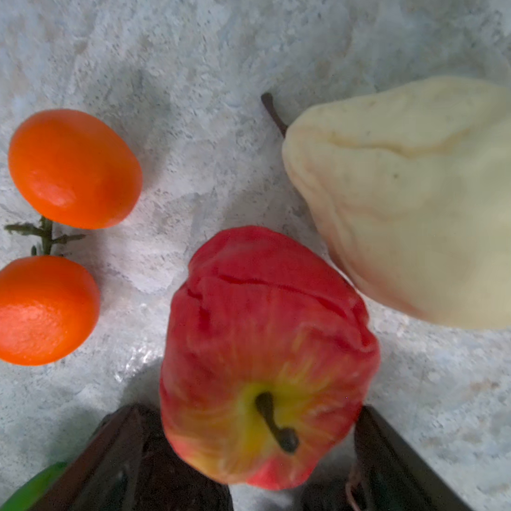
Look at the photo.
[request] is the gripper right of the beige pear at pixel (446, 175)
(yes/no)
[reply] No
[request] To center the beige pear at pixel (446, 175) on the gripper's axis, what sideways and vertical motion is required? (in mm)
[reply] Right by 45 millimetres; up by 68 millimetres
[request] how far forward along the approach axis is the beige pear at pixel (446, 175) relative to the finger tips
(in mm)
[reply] About 7 millimetres
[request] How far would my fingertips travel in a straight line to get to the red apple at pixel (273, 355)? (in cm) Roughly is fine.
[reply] About 3 centimetres
